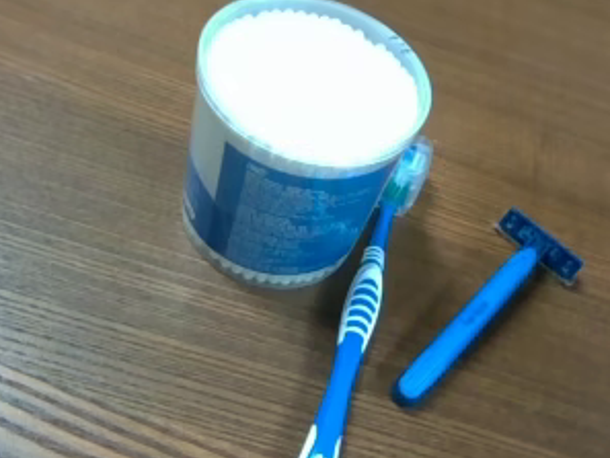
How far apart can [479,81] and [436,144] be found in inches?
2.70

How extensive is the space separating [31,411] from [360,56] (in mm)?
164

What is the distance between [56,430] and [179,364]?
4.4cm

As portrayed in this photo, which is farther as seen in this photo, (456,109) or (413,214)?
(456,109)

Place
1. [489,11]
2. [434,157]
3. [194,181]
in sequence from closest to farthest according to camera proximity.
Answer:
[194,181] → [434,157] → [489,11]

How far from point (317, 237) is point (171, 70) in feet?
0.450

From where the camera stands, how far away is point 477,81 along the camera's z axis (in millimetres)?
378

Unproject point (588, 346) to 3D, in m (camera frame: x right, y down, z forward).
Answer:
(0.120, 0.049, 0.283)

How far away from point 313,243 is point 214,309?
0.045 meters

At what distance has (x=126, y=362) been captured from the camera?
9.22 inches

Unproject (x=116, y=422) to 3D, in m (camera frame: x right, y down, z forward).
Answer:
(-0.061, 0.062, 0.222)

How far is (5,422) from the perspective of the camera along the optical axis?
21.4 centimetres

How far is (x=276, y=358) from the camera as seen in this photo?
247 millimetres

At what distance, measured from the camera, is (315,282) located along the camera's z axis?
269 millimetres

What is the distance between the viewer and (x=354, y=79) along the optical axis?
235 mm

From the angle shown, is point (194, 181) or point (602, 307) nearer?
point (194, 181)

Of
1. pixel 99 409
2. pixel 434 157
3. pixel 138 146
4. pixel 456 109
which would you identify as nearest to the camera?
pixel 99 409

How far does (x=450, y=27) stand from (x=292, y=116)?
0.230m

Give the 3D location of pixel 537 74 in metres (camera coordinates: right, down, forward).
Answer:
(0.141, -0.094, 0.396)

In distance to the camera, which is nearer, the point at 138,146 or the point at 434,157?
the point at 138,146

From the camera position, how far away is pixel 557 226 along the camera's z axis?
0.321 meters

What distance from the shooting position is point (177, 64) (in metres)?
0.330

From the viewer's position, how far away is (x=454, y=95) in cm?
36.5
